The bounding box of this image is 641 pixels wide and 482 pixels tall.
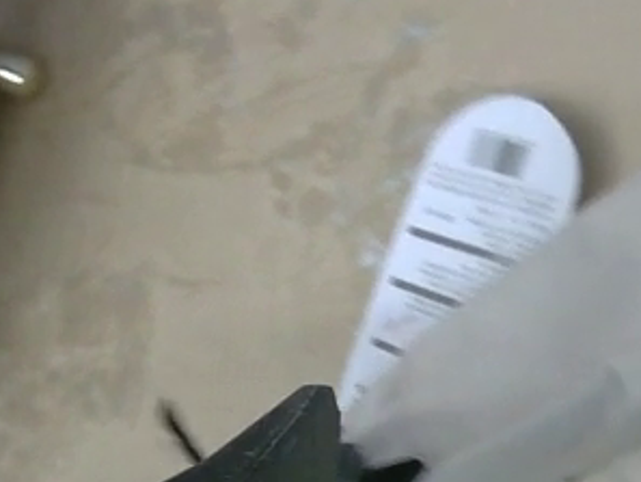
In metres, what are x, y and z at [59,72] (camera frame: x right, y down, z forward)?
(-0.146, -0.096, 0.590)

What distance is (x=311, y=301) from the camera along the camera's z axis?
0.430 metres

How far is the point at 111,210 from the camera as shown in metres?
0.533

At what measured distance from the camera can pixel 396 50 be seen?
1.414ft

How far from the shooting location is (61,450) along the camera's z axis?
516 mm

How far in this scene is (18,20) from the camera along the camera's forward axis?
630 millimetres

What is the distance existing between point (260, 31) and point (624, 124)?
0.210 m

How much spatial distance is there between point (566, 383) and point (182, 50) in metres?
0.334

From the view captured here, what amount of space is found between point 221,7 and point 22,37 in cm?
16.6

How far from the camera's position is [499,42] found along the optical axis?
0.396m

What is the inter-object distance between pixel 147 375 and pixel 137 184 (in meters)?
0.103

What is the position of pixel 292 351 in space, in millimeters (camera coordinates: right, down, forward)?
(-11, 50, 431)

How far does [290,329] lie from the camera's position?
0.435 meters

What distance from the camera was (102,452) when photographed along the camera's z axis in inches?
19.55

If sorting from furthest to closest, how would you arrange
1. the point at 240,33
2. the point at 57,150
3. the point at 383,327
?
the point at 57,150, the point at 240,33, the point at 383,327

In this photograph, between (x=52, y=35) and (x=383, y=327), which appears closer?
(x=383, y=327)

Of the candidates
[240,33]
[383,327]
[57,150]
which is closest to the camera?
[383,327]

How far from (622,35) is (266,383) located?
0.715ft

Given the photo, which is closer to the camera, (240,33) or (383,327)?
(383,327)

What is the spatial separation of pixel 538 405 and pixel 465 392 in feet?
0.077

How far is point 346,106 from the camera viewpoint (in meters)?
0.443

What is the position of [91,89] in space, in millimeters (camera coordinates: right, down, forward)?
(-124, -83, 567)
